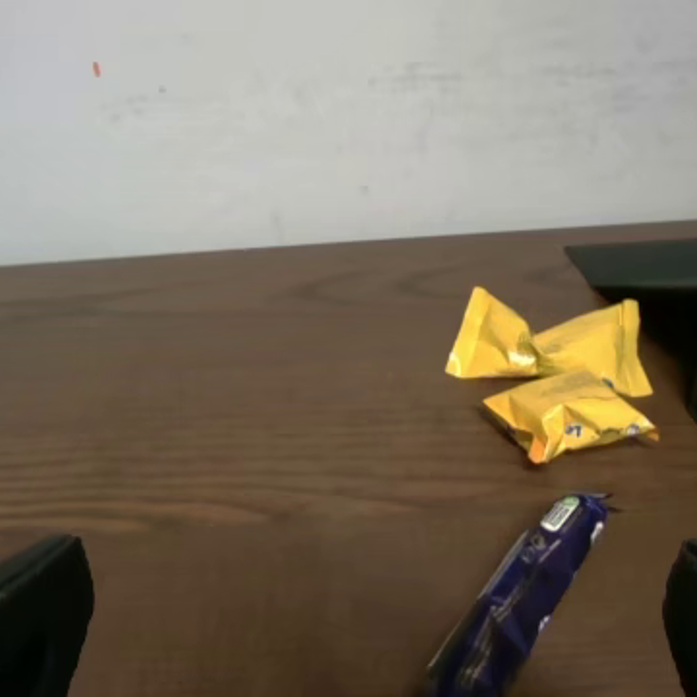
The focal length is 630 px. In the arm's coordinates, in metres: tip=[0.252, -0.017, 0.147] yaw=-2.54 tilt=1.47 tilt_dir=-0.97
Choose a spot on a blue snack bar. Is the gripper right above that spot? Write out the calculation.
Blue snack bar: pixel (523, 601)
Going straight down, the gripper lands: below the image
Gap right in the image ≈ 0.055 m
Gap up in the image ≈ 0.094 m
Image right, in the arm's axes = (cos(yaw), sin(yaw)) = (cos(-2.54), sin(-2.54)) = (-0.824, -0.566)
Image up, in the arm's axes = (-sin(yaw), cos(yaw)) = (0.566, -0.824)
Move = gap right × image right + gap up × image up = 0.055 × (-0.824, -0.566) + 0.094 × (0.566, -0.824) = (0.008, -0.109) m
New position = tip + move = (0.252, -0.017) + (0.008, -0.109) = (0.260, -0.126) m
Distance to move = √(0.008² + (-0.109)²) = 0.109 m
Lined up (within 0.02 m)? 0.109 ≥ 0.02, so no
